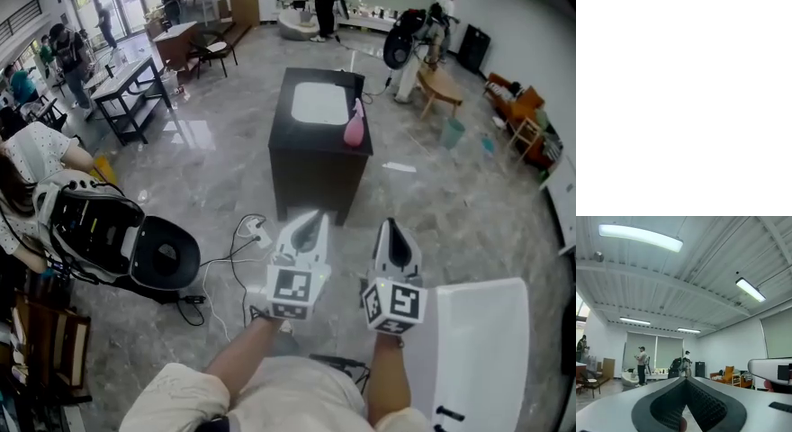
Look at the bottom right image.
**Question:** the depth at the spot at pixel (731,374)?
**Answer:** 10.3ft.

**Question:** Estimate the distance from the camera to the spot at pixel (678,248).
**Answer:** 3.8ft.

**Question:** I want to know how far the spot at pixel (705,372) is from the camera.
**Answer:** 16.9ft.

**Question:** Estimate, in the real 3D scene, the distance from the spot at pixel (676,248) to the spot at pixel (615,390).
**Answer:** 13.7ft.

